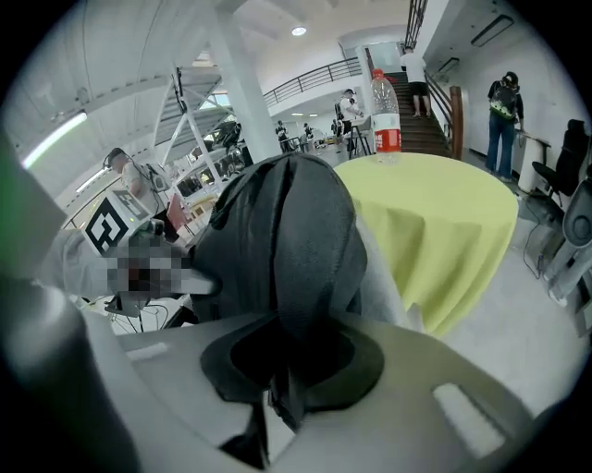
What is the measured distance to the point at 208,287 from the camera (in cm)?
16.3

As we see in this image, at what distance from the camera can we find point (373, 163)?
0.44 m

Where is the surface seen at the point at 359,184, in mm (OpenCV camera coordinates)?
(158, -129, 318)

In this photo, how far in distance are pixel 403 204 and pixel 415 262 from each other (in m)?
0.11

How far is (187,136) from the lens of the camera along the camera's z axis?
3.943 feet

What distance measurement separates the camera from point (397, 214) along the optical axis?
20.8cm

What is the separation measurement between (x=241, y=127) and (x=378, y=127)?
133.4 cm

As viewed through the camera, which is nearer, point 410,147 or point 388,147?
point 388,147

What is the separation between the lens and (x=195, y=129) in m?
0.83

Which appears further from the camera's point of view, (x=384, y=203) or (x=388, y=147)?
(x=388, y=147)

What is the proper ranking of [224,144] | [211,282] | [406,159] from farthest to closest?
[224,144], [406,159], [211,282]

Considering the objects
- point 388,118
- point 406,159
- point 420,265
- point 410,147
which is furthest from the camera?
point 410,147

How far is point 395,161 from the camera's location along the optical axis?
1.228 ft

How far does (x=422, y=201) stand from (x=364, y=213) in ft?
0.37

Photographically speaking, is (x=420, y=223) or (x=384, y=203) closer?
(x=420, y=223)

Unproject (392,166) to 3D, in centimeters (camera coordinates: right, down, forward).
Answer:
(31.4, -22.5, 37.2)

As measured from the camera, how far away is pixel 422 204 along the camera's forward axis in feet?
0.63

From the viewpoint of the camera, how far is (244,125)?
1093 millimetres

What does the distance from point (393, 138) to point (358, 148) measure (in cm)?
310.0

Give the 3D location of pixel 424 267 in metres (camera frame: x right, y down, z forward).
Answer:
(0.230, 0.057, 0.195)

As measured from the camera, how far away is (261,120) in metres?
1.10

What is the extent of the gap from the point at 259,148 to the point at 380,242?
138.6cm

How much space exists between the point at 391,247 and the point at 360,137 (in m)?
2.76
